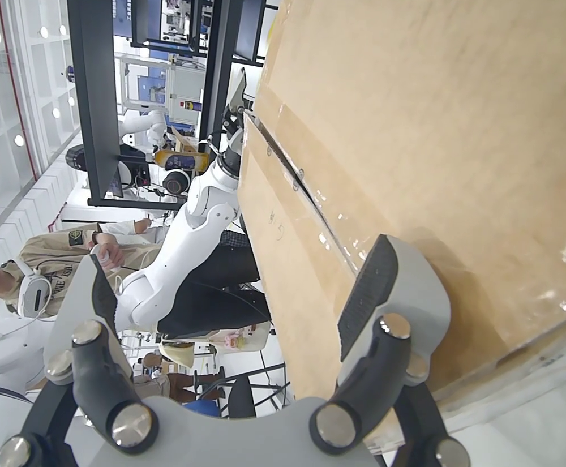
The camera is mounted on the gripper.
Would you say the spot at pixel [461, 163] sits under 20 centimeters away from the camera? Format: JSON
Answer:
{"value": true}
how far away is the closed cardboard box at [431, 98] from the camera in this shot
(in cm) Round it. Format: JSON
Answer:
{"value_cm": 11}
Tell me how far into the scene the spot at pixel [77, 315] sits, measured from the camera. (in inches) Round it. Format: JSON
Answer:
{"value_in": 3}
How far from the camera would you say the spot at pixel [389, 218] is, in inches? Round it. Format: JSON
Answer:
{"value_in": 5}
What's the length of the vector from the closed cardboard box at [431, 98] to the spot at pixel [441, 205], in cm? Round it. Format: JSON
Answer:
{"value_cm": 4}
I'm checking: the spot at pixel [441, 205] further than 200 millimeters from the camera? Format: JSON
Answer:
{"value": false}
